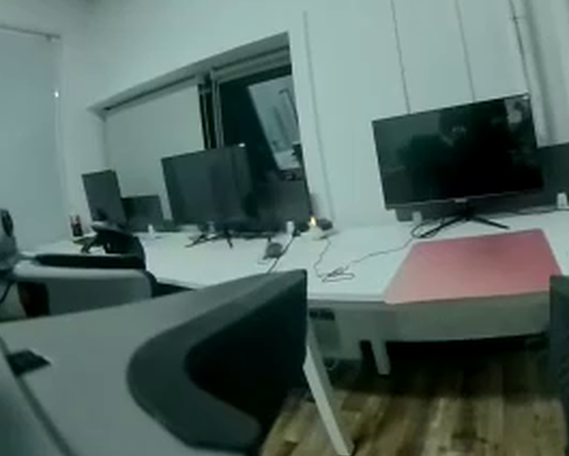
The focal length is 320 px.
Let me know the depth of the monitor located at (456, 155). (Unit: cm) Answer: 105.3
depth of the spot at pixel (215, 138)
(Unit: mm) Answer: 2299
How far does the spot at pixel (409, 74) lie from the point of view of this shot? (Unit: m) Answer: 1.270
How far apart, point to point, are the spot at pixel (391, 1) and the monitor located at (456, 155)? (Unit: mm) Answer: 835
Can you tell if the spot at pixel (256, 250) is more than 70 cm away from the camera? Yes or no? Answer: Yes.
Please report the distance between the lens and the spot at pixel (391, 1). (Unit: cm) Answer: 121.4
